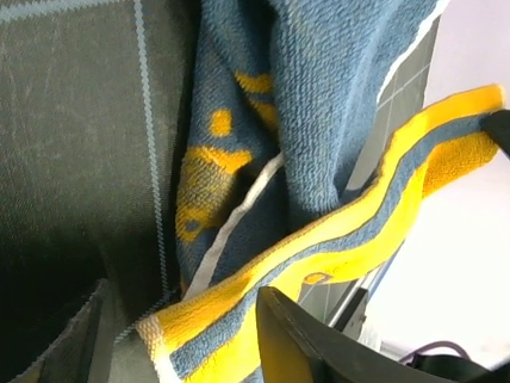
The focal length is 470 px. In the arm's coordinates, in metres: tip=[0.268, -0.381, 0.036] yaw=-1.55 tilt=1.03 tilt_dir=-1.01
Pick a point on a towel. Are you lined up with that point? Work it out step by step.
Towel: at (309, 29)
Going straight down, the gripper lands at: (184, 294)
Error right in the image: about 0.026 m
Error up in the image: about 0.077 m
Image right, in the arm's axes = (cos(yaw), sin(yaw)) = (cos(-1.55), sin(-1.55)) = (0.021, -1.000)
Image up, in the arm's axes = (-sin(yaw), cos(yaw)) = (1.000, 0.021)
Move = error right * image right + error up * image up = 0.026 * (0.021, -1.000) + 0.077 * (1.000, 0.021) = (0.078, -0.024) m
New position = tip + move = (0.268, -0.381) + (0.078, -0.024) = (0.346, -0.405) m
Length of the move = sqrt(0.078^2 + (-0.024)^2) = 0.082 m
Lined up (within 0.02 m)? 0.082 >= 0.02, so no
